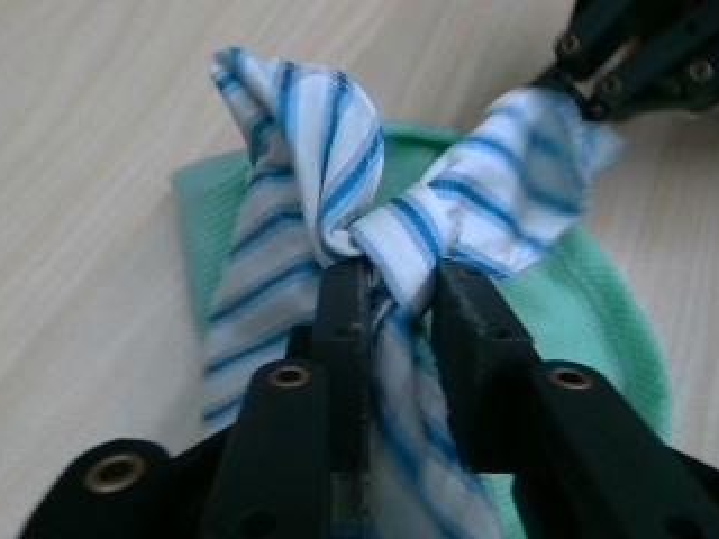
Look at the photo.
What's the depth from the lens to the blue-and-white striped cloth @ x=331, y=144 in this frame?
Its depth is about 4.3 in.
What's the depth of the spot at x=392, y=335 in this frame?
Its depth is about 3.9 in.
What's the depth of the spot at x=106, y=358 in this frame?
Its depth is about 6.5 in.
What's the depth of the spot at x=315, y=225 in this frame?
Its depth is about 4.1 in.
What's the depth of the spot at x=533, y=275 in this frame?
Its depth is about 7.4 in.
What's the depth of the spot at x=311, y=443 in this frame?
Its depth is about 2.2 in.
